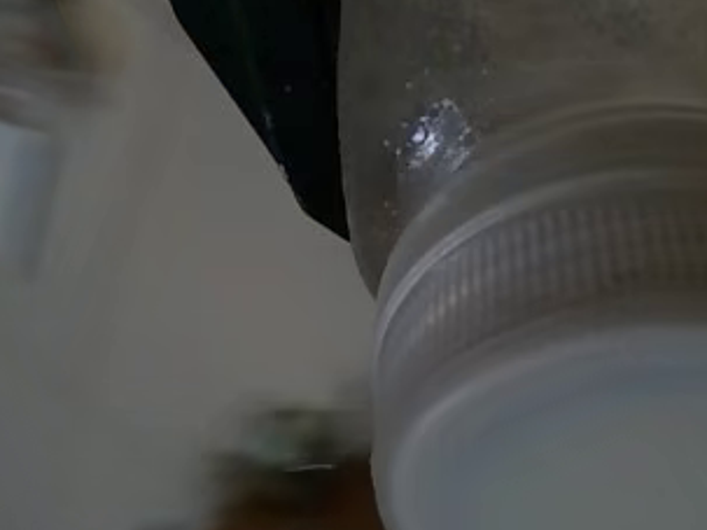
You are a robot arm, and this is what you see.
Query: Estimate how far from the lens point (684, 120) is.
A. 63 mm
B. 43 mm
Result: A
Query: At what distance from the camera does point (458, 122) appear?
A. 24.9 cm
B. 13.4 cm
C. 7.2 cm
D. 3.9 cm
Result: C
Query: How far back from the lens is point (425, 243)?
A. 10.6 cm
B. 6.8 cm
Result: B
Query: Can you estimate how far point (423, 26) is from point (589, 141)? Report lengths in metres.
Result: 0.020 m
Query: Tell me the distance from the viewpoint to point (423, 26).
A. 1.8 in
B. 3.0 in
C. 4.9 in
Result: B
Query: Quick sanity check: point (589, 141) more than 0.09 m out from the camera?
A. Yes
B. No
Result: B
